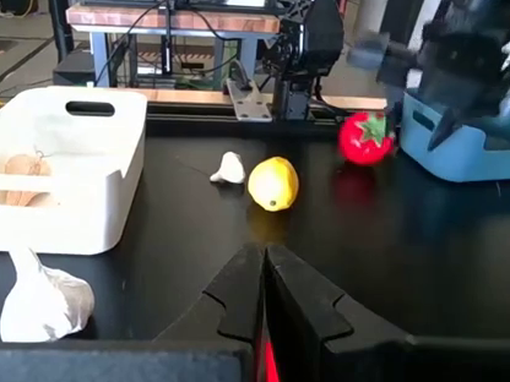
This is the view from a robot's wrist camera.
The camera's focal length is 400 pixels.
Operator: If you counted objects on each side of the photo's vertical midline, which side's count, right or left, would include the red tomato at pixel (364, 141)?
Robot: right
Operator: Suppose the red tomato at pixel (364, 141) leans over sideways onto the lemon. Which side of the red tomato at pixel (364, 141) should be propped, right or left, camera's view?
Robot: left
